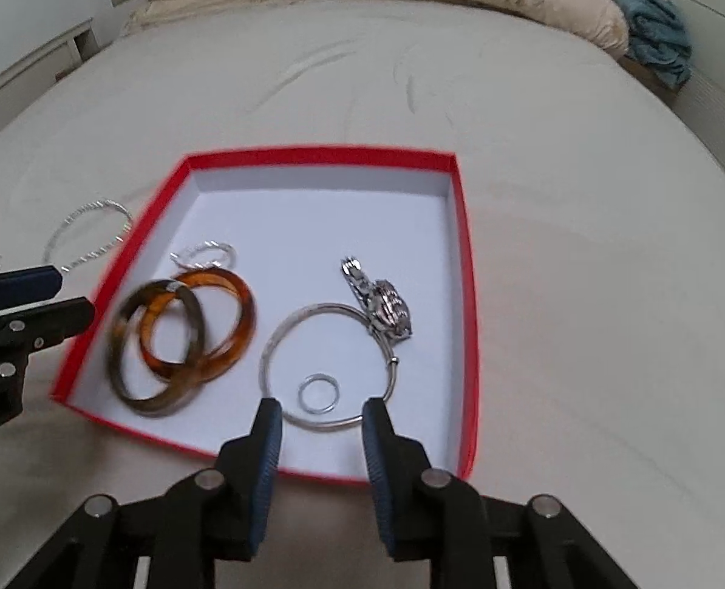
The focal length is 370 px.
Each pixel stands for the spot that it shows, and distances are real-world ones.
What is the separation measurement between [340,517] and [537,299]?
164mm

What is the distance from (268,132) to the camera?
1.105 feet

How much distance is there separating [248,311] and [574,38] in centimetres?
114.5

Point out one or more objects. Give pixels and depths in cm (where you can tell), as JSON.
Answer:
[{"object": "dark bangle", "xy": [121, 316]}, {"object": "watch", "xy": [385, 303], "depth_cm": 19.8}, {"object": "small silver ring", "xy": [319, 394]}, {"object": "red box", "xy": [322, 150], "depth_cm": 24.6}, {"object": "amber bangle", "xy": [246, 322]}, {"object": "silver necklace", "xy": [97, 206]}]

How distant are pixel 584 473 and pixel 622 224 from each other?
0.216 m

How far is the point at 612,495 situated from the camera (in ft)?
0.458

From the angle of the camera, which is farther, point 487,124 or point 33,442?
point 487,124

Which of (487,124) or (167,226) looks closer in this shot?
(167,226)

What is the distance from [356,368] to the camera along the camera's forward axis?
7.33 inches

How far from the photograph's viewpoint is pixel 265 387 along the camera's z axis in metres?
0.179

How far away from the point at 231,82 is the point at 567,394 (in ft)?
1.742

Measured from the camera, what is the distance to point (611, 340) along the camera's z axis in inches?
7.63

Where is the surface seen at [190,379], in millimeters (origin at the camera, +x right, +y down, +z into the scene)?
(-86, 43, 172)

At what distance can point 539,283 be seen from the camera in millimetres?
219

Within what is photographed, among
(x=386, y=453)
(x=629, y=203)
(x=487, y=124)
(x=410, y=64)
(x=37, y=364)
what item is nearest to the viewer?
(x=386, y=453)

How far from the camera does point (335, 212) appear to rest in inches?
9.97

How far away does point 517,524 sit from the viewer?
6.8cm

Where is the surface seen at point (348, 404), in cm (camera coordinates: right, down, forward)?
(-0.6, 5.3, 17.4)
